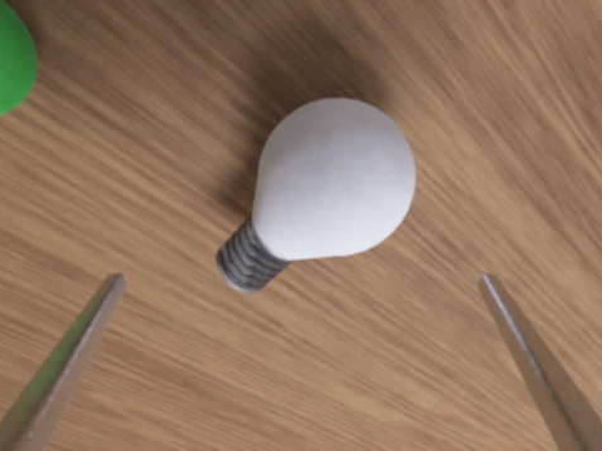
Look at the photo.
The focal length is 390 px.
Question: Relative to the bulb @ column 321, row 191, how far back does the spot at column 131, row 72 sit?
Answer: Around 32 mm.

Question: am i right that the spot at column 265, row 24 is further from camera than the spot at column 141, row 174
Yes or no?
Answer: No.

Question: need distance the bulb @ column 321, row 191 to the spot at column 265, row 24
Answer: Around 68 mm.

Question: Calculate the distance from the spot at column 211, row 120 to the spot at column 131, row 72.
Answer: Around 34 mm.

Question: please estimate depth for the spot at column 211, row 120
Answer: Around 158 mm.

